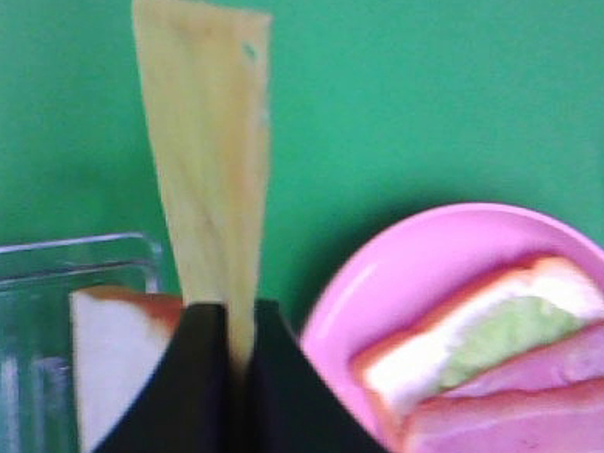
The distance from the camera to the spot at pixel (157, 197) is 36.5 centimetres.
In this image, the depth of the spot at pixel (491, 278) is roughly 40.2 centimetres.
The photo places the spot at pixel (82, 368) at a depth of 33.0 centimetres.
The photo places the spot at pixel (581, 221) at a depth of 44.6 centimetres.
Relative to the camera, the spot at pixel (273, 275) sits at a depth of 38.3 centimetres.
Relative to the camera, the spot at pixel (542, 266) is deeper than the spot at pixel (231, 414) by 30.1 centimetres.
